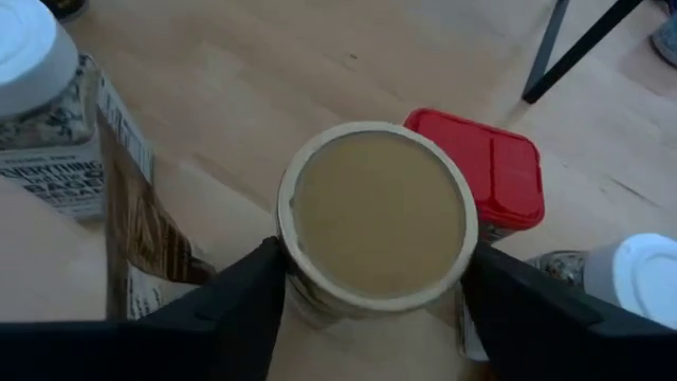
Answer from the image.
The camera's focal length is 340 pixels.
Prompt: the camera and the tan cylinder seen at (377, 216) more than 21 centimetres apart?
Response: Nope

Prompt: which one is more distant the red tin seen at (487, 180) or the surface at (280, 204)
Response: The red tin seen at (487, 180)

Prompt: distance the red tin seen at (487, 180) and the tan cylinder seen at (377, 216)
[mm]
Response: 75 millimetres

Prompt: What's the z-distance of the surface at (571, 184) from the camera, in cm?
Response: 26.5 centimetres

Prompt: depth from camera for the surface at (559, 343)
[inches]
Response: 2.5 inches

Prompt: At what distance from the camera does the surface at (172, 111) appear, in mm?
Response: 225 millimetres

